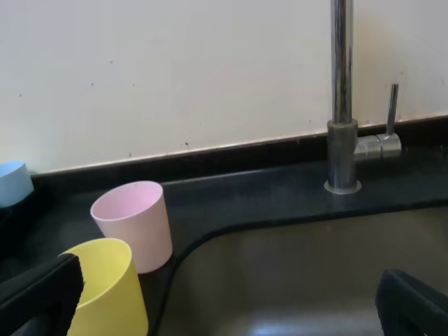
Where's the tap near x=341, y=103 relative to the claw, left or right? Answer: I'd say right.
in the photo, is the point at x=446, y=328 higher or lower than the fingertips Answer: The point at x=446, y=328 is lower in the photo.
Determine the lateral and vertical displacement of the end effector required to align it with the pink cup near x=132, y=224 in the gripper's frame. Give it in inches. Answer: Move the gripper 3.9 in left and 4.4 in down.
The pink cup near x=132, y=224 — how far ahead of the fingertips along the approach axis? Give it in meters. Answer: 0.168 m in the pointing direction.
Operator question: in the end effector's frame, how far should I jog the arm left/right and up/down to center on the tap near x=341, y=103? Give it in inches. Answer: In the gripper frame, pointing the fingers straight at the tap near x=341, y=103 calls for a shift of 5.1 in right and 1.0 in down.
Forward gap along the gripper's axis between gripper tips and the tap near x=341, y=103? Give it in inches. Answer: 11.7 in.
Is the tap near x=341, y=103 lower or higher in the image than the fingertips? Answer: The tap near x=341, y=103 is higher in the image.
